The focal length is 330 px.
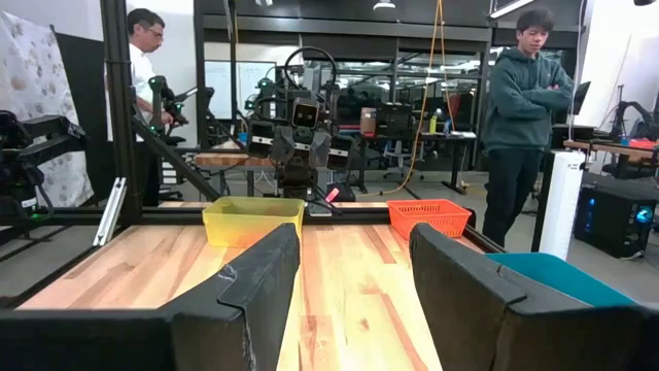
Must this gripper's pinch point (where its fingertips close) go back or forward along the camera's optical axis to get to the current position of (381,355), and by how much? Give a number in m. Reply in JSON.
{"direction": "forward", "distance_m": 0.256}

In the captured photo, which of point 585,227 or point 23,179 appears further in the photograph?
point 585,227

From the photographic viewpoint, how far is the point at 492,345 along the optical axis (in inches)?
2.55

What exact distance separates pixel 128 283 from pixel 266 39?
4.117m

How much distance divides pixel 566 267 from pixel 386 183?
390.8 cm

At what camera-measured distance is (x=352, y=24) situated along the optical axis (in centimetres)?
412.5

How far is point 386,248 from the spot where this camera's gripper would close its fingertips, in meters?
0.560

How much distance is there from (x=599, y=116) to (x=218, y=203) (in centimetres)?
435.9

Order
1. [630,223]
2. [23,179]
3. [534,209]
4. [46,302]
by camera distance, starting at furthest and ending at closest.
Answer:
[534,209] → [630,223] → [23,179] → [46,302]

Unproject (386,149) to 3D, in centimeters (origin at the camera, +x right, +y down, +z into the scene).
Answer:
(72.6, -39.8, 413.9)

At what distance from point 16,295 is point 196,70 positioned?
355.4 centimetres

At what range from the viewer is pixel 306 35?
13.515 ft

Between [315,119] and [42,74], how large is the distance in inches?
133.98

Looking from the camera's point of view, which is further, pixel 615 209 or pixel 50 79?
pixel 50 79

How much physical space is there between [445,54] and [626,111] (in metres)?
2.011

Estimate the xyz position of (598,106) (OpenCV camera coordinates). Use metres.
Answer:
(2.949, -0.821, 3.610)

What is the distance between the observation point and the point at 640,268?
2.433 meters

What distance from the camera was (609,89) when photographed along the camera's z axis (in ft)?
11.701

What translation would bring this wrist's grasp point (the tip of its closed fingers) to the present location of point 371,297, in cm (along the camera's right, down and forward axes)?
(5.2, 14.5, 36.9)

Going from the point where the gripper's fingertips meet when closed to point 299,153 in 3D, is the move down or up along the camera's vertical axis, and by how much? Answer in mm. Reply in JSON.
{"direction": "up", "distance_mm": 70}

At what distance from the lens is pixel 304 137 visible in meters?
0.589

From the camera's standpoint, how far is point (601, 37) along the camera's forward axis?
3678 mm

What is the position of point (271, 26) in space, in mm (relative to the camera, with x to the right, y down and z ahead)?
(-684, -1894, 4063)

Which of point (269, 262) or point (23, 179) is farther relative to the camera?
point (23, 179)

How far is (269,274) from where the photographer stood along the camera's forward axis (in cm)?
7.2

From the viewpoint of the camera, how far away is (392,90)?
427.8 centimetres

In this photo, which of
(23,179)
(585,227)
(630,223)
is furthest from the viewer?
(585,227)
